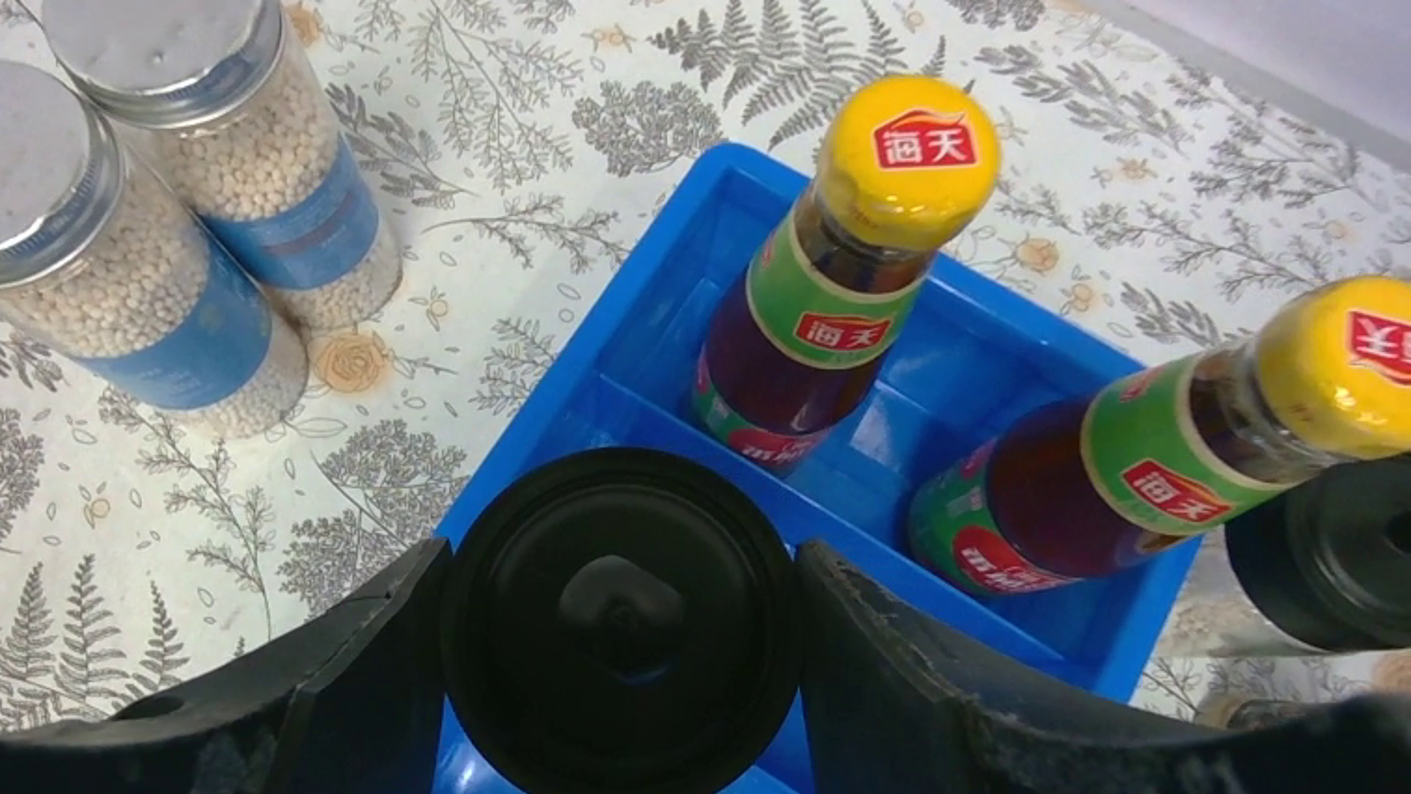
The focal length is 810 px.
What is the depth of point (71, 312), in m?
0.22
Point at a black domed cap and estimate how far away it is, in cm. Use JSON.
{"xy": [623, 642], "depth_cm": 12.3}
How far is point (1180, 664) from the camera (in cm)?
31.9
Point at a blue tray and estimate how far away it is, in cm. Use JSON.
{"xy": [990, 358], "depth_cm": 28.3}
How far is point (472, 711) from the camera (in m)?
0.13
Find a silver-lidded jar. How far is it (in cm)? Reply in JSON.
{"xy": [8, 196], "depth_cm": 19.1}
